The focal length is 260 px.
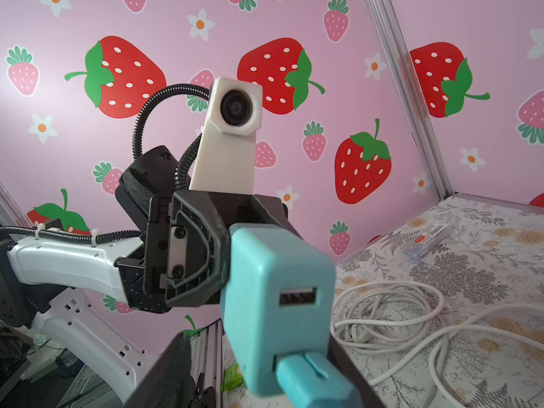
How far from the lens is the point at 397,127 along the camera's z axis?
73.4 centimetres

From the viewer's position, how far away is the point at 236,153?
184mm

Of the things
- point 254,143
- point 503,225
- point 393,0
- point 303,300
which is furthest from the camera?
point 393,0

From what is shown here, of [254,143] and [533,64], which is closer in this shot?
[254,143]

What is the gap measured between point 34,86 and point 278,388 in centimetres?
79.1

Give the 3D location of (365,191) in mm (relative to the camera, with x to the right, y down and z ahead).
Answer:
(264, -34, 751)

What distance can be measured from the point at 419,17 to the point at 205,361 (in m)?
0.904

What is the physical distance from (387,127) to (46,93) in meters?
0.864

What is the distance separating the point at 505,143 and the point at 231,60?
0.628 metres

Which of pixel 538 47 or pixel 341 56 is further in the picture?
pixel 341 56

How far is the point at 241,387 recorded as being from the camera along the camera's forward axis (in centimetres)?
50.3

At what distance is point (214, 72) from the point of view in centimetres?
61.8

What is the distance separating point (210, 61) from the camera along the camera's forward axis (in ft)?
2.009

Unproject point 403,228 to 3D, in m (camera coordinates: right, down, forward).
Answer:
(0.344, 0.060, 0.705)

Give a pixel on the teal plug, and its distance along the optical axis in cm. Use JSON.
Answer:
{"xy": [316, 394], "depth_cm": 6.2}

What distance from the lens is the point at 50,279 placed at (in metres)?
0.312

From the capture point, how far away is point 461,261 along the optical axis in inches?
20.59

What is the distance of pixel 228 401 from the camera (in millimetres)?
489

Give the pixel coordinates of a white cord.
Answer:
(445, 335)
